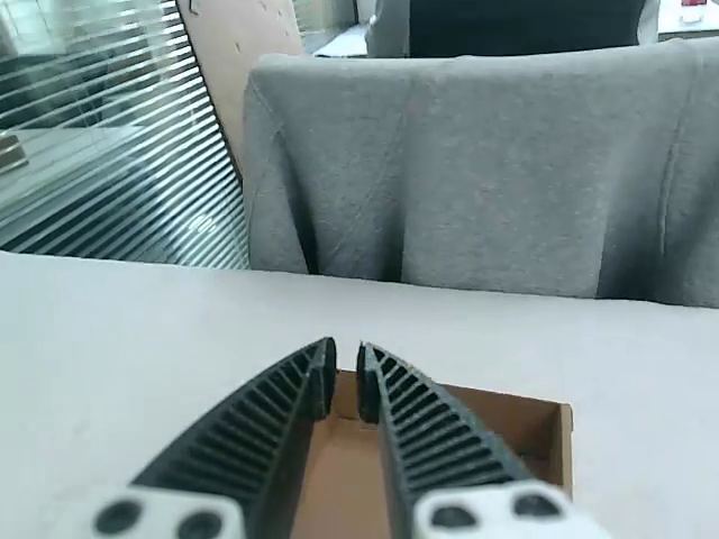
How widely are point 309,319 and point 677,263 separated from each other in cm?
33.5

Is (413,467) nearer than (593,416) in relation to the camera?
Yes

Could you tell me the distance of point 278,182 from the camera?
1.667 ft

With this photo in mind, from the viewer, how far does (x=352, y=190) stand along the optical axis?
1.584ft

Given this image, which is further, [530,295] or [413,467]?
[530,295]

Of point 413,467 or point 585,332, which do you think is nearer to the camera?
point 413,467

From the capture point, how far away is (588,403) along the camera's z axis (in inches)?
13.36

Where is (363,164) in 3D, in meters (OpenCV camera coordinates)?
(-0.006, -0.096, 0.460)

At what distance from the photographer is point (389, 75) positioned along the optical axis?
0.40 meters

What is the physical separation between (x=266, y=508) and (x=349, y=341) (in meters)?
0.33

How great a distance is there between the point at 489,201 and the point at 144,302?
33.3 cm

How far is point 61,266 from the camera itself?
0.55 m

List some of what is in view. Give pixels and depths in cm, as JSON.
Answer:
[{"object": "white bench", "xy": [114, 338], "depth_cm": 44.3}, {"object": "box", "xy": [519, 420], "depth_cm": 30.0}]

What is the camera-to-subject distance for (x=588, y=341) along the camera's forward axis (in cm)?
38.4

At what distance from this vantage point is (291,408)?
0.341ft

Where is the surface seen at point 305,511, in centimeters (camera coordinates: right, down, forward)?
(-3.8, 14.1, 29.6)

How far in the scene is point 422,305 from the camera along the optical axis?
1.440 feet

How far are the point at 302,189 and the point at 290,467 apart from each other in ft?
1.41
